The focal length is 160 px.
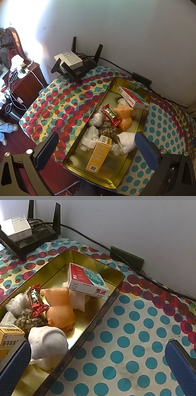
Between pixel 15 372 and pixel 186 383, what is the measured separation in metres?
0.103

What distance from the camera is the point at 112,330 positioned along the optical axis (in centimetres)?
30.3

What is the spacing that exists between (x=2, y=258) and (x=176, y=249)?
0.473m

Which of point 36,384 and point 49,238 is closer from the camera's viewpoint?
point 36,384

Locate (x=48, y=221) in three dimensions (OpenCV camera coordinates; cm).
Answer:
(-17.1, -26.6, 48.8)

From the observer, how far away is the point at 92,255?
0.434 metres

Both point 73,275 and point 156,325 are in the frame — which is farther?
point 156,325

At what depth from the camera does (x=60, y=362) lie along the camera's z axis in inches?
8.12

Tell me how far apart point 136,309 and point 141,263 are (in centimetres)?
13.9

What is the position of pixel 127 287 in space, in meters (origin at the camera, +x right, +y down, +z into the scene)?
(0.071, -0.025, 0.374)

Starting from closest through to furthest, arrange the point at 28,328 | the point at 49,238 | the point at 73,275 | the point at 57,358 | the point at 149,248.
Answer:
the point at 57,358, the point at 28,328, the point at 73,275, the point at 149,248, the point at 49,238

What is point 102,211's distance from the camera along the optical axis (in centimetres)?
36.7

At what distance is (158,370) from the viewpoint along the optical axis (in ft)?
0.846

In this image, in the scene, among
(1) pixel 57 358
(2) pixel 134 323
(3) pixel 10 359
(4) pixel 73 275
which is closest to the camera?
(3) pixel 10 359

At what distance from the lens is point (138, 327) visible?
0.311m

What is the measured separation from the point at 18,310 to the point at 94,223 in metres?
0.304

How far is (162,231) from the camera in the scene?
319 millimetres

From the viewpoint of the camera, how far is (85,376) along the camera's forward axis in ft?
0.805

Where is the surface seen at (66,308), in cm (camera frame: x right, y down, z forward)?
(-5.3, 1.7, 26.5)

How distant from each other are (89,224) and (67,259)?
0.131 meters

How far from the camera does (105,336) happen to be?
29.4 centimetres

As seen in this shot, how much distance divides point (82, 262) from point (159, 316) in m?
0.216

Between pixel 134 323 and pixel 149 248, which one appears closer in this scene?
pixel 134 323
